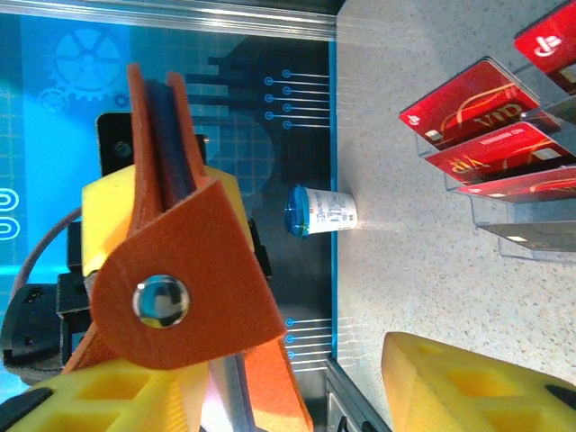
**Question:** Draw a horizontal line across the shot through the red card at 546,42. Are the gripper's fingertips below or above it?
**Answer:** below

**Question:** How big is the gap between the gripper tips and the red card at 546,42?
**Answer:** about 15.7 centimeters

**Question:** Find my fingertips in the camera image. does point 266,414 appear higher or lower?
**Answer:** lower

